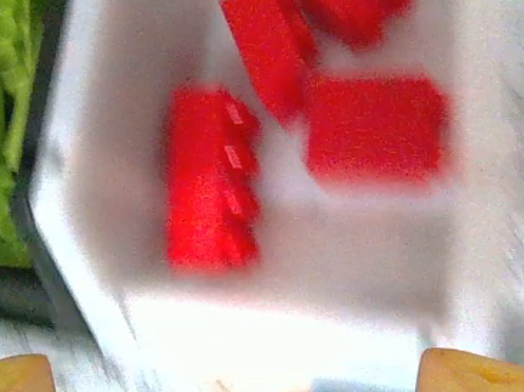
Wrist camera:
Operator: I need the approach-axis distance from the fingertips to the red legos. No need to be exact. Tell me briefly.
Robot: 100 mm along the approach axis.
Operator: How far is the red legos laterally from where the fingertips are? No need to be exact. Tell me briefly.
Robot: 6 mm left, approximately.
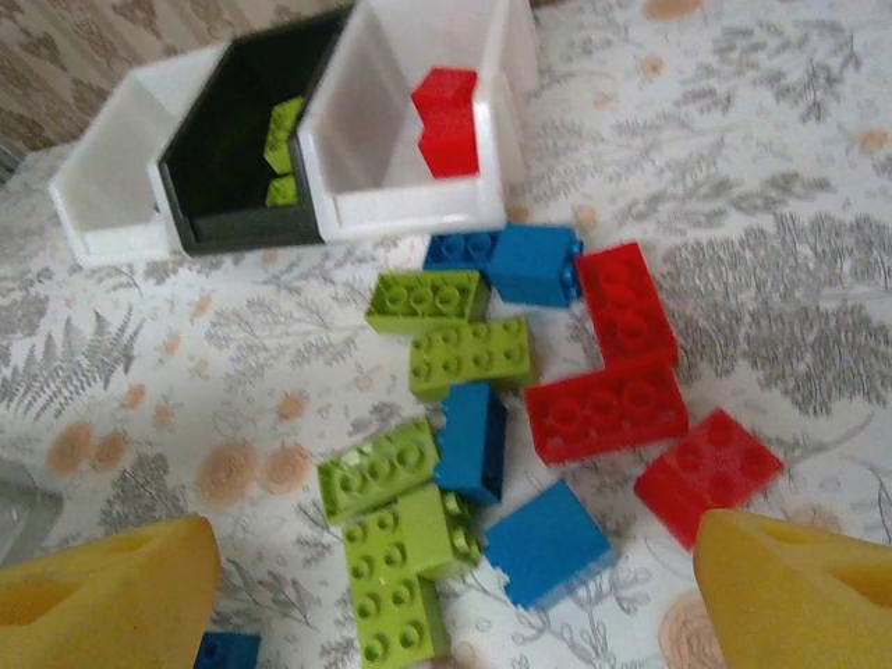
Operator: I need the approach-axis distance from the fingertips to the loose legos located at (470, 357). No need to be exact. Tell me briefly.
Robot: 171 mm along the approach axis.
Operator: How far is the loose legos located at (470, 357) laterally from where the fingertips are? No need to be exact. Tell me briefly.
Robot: 10 mm right, approximately.
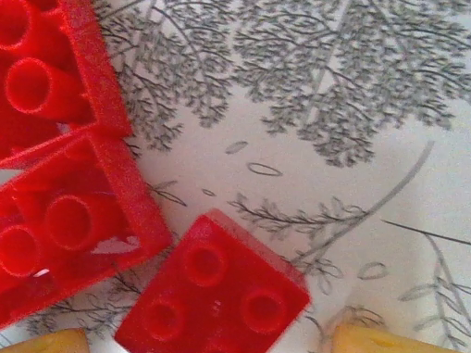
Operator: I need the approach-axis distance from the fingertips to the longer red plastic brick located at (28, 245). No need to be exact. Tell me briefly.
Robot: 9 mm along the approach axis.
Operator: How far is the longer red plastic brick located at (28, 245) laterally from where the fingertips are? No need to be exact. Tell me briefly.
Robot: 46 mm left, approximately.
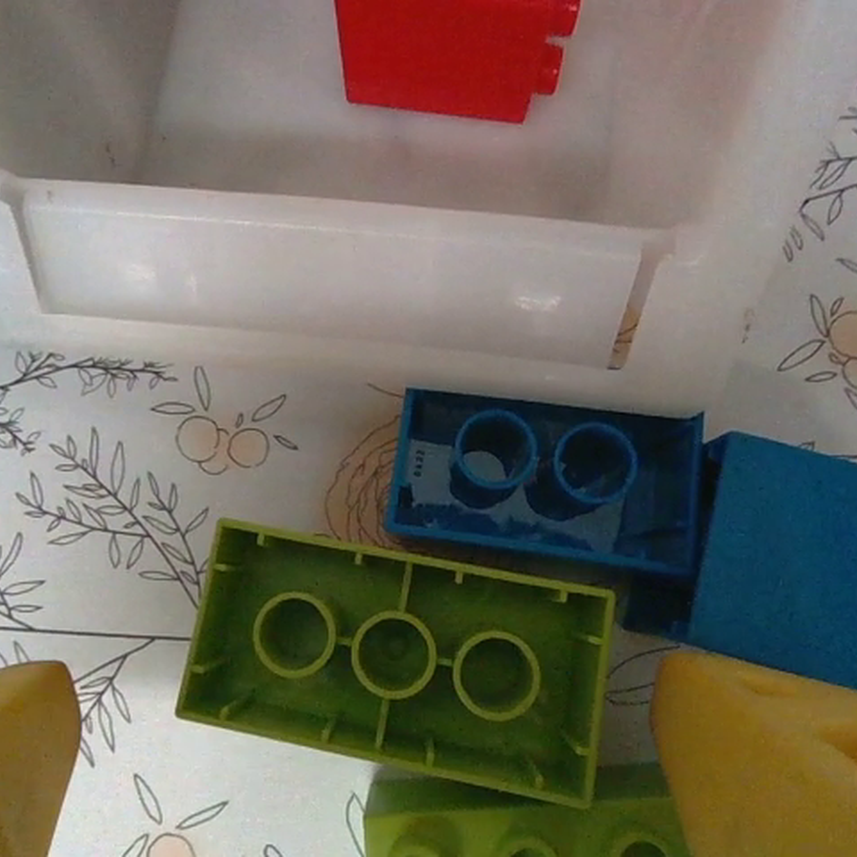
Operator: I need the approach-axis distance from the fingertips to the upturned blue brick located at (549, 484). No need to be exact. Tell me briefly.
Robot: 27 mm along the approach axis.
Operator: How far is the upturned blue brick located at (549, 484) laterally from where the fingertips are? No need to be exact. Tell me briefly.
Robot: 30 mm right, approximately.
